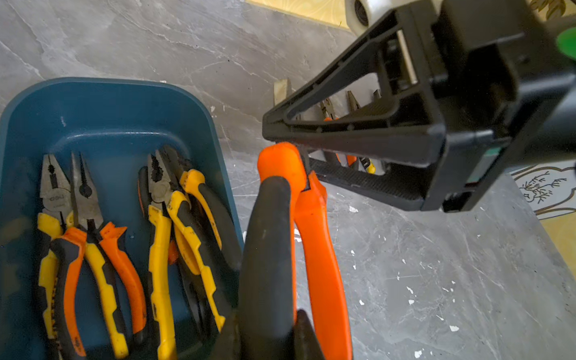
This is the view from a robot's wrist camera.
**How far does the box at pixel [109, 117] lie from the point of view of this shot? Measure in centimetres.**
Approximately 26 centimetres.

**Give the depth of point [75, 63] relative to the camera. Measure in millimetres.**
The depth is 289 millimetres.

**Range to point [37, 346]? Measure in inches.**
Depth: 7 inches.

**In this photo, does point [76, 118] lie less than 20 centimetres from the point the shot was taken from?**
no

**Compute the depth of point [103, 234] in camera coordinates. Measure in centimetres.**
That's 21 centimetres.

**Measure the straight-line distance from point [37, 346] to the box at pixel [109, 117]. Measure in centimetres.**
I'd say 19 centimetres.

